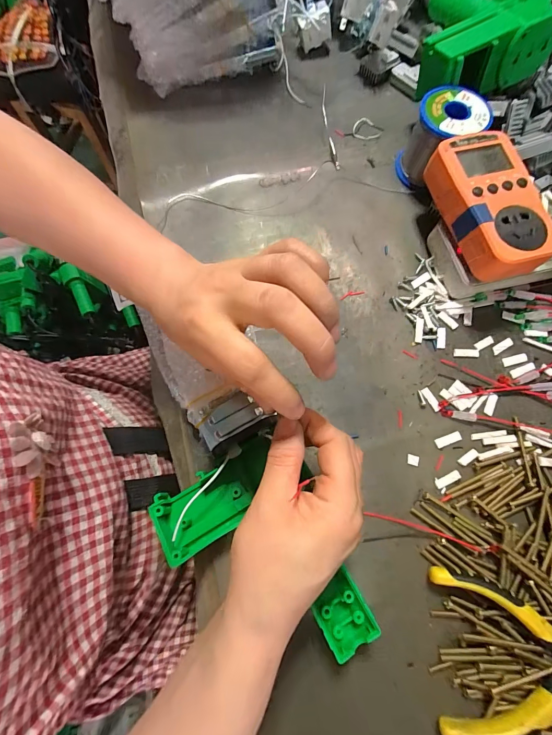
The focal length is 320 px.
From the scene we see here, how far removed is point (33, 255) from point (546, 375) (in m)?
0.946

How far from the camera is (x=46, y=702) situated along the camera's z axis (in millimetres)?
167

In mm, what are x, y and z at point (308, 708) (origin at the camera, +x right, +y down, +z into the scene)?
(23, 238, 225)

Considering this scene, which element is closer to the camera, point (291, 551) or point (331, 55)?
point (291, 551)

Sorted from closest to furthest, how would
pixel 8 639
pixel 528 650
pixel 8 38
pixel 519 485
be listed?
pixel 8 639 < pixel 528 650 < pixel 519 485 < pixel 8 38

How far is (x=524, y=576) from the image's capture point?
239 mm

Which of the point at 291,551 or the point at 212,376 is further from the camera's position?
the point at 212,376

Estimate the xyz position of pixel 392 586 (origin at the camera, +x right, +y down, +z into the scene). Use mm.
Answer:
(89, 167, 245)

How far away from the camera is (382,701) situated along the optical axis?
0.753 feet

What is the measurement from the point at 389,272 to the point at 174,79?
33.5 centimetres

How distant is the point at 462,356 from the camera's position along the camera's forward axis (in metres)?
0.297

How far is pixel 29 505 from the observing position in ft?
0.573

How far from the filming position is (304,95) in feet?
1.255

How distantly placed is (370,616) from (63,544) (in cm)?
20.8

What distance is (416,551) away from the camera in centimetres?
25.2

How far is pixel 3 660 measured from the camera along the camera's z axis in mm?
139

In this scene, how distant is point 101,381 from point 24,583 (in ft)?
0.815

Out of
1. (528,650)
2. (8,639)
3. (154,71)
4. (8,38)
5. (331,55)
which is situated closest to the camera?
(8,639)

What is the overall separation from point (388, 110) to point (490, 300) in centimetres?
26.1

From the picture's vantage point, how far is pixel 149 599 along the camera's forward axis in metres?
0.315

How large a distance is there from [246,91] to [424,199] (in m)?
0.251

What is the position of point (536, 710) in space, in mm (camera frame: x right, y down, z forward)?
(167, 219, 208)

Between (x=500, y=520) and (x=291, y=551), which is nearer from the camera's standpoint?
(x=291, y=551)
